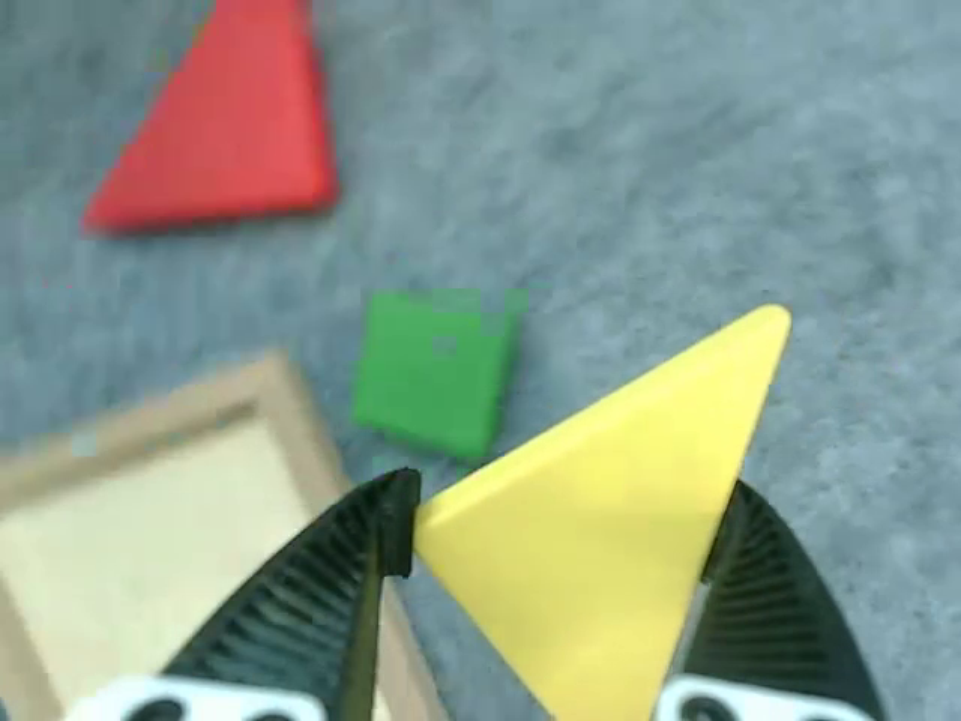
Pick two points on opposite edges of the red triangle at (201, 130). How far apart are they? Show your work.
Actual size ≈ 4.1 cm
Opposite edges: (192, 47), (212, 219)
Apparent size = √((212 - 192)² + (219 - 47)²) = 173 px
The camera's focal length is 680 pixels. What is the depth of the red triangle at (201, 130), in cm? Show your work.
Distance = focal length × actual size / apparent size = 680 × 4.1 / 173 = 16.1 cm
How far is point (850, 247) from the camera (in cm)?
14.9
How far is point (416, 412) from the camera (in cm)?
16.2
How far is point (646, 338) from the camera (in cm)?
16.0
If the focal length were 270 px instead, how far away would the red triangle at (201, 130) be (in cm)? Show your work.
Distance = focal length × actual size / apparent size = 270 × 4.1 / 173 = 6.4 cm
